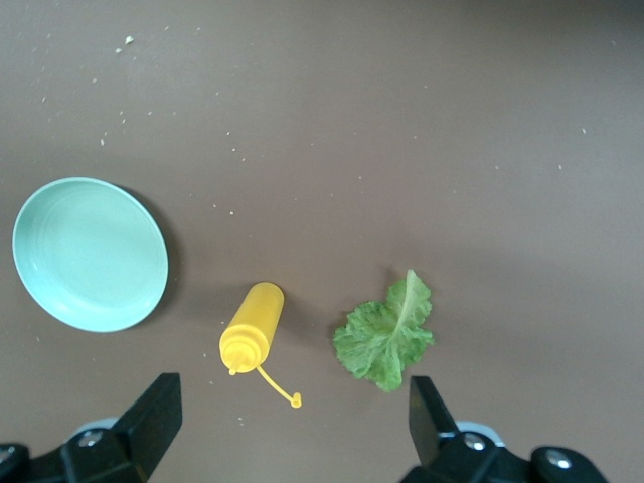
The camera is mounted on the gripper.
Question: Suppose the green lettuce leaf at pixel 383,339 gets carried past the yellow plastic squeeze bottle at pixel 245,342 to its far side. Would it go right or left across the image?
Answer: Left.

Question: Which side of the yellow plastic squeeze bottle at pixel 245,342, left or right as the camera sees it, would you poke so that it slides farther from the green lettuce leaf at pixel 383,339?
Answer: Right.

